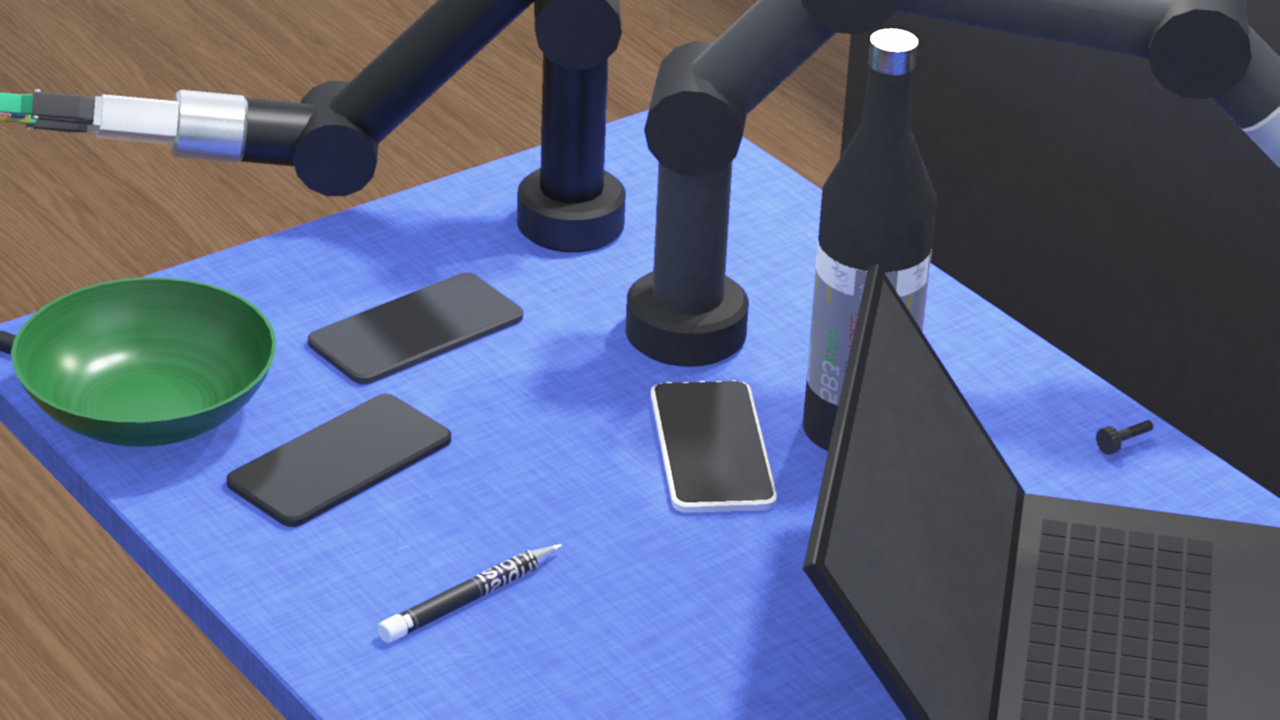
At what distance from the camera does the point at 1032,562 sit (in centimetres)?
195.7

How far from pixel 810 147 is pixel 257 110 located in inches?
63.65

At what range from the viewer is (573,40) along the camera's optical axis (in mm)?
2177

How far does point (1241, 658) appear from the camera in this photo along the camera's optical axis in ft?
6.180

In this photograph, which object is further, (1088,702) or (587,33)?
(587,33)

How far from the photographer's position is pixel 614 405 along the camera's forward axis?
210.8 centimetres

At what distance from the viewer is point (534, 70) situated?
12.882 feet

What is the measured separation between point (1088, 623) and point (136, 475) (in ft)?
2.080

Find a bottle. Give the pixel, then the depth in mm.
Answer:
[869,226], 1965 mm

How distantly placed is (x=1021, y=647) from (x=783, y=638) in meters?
0.148

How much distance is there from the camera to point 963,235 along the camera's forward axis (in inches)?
100.12

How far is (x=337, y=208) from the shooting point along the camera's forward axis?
142.55 inches

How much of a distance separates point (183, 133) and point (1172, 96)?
2.430 ft

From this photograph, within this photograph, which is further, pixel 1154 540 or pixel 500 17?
pixel 500 17

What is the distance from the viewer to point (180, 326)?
2.127 meters

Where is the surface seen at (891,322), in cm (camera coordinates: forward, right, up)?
(192.4, 16.0, 2.4)

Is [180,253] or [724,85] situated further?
[180,253]

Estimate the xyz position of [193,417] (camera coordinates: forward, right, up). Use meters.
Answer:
(1.992, -0.294, -0.038)
